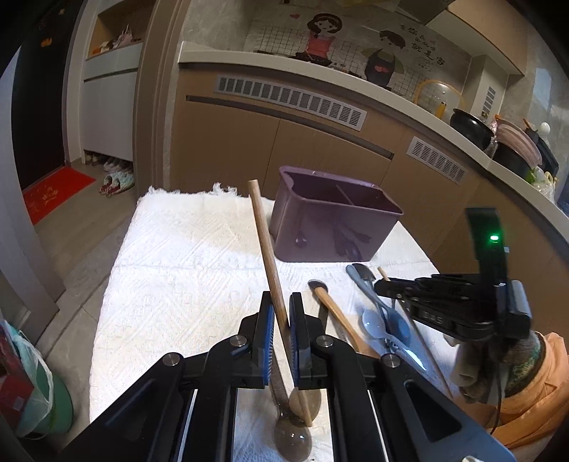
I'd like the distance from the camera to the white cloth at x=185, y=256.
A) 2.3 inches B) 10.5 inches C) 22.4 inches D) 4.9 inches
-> B)
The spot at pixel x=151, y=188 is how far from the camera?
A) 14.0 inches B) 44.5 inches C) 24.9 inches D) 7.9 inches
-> A)
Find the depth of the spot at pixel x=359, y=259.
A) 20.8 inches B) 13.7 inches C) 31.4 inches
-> B)
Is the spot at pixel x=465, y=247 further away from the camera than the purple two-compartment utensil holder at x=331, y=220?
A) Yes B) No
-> A)
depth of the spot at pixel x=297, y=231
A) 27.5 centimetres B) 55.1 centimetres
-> A)
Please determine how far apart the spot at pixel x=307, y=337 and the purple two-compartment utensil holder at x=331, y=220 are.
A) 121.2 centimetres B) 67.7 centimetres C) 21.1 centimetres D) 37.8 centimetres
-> C)
